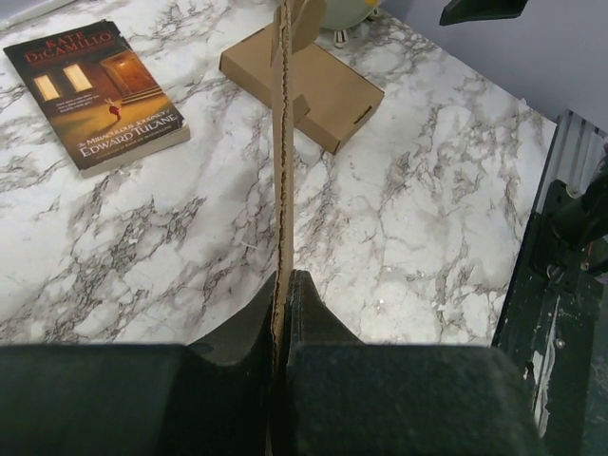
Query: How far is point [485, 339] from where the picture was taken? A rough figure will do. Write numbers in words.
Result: four hundred forty-five millimetres
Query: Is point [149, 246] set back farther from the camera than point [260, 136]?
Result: no
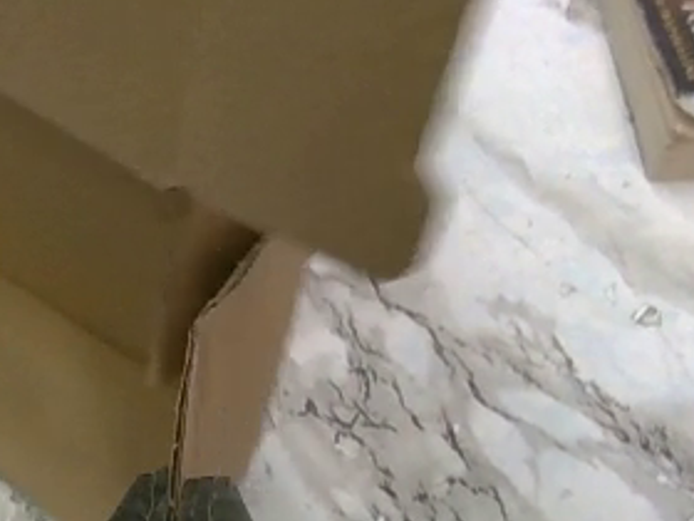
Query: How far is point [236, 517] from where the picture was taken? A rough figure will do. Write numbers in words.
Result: one hundred eighteen millimetres
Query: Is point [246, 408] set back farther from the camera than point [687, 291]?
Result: no
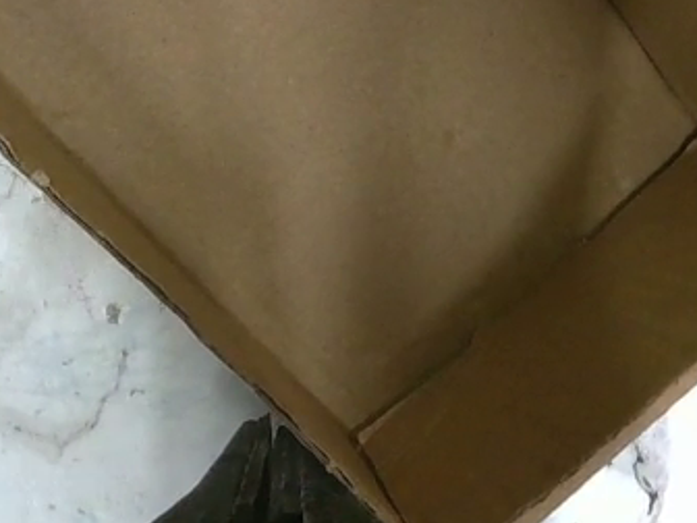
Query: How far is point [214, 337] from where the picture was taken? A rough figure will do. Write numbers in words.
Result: one hundred thirty-eight millimetres
